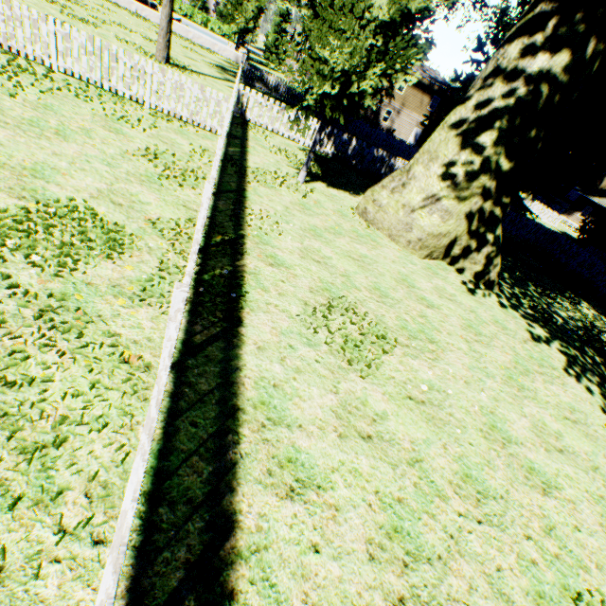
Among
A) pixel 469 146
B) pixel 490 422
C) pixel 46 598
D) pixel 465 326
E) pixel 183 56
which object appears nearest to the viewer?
pixel 46 598

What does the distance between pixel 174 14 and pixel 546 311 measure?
66.5 metres

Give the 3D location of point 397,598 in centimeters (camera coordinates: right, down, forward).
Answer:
(86, 269, 276)

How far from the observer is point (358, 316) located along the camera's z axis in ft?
19.1

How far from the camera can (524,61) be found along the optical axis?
7.36m

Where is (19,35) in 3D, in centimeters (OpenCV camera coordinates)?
(-792, -747, 846)

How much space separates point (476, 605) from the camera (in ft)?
9.77

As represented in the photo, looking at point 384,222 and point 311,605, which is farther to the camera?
point 384,222

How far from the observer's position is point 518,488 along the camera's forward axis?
429cm

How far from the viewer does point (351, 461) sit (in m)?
3.58

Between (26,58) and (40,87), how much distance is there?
228 cm

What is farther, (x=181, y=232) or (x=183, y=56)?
(x=183, y=56)

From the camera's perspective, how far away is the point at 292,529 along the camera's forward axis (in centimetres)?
283

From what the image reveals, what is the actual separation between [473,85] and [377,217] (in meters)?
4.17

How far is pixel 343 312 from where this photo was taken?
559 cm

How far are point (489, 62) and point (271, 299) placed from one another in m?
8.87

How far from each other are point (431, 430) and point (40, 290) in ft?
17.9

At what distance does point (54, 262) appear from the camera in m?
3.98

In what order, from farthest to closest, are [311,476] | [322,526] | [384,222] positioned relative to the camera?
[384,222]
[311,476]
[322,526]

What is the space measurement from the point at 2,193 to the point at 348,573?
6627 mm

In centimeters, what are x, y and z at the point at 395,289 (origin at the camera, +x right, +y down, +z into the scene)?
(225, -33, 739)

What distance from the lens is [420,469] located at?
3881 millimetres

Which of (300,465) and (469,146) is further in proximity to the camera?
(469,146)
